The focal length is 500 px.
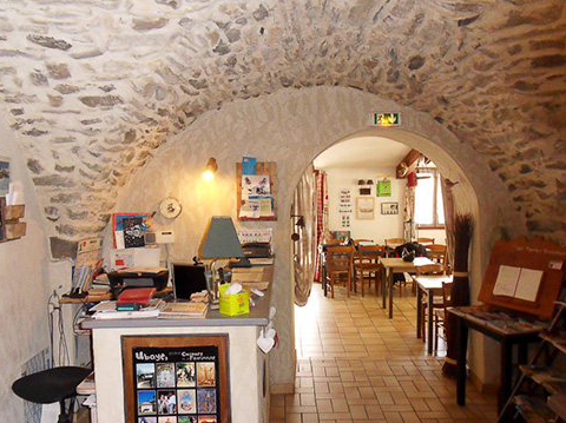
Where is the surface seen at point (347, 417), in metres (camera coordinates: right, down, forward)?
(0.52, 1.68, 4.09)

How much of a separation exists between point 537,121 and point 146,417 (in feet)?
10.4

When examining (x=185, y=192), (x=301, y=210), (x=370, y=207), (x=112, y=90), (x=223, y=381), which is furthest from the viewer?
(x=370, y=207)

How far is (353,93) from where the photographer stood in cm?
457

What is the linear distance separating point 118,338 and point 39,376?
1.15 metres

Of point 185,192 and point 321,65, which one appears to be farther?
point 185,192

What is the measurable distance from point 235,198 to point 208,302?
5.95 ft

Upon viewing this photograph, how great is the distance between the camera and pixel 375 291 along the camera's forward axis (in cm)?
841

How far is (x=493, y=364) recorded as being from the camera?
4.54 m

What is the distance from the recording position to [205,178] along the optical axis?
442 centimetres

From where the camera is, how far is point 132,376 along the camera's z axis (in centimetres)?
271

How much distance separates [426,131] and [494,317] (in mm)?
1720

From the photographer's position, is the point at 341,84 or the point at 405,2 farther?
the point at 341,84

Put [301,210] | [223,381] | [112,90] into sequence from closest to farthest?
[223,381] → [112,90] → [301,210]

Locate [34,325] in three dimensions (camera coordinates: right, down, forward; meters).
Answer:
(-1.90, 0.88, 3.85)

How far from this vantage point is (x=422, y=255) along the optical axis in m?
8.48

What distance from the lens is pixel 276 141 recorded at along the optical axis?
4.58 m

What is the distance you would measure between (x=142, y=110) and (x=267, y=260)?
1.64 meters

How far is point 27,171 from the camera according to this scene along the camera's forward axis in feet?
12.2

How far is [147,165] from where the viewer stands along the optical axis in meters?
4.54

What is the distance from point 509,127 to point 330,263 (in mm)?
4763

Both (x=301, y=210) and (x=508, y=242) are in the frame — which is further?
(x=301, y=210)

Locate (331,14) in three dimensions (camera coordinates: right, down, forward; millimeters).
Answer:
(286, -1152, 2956)
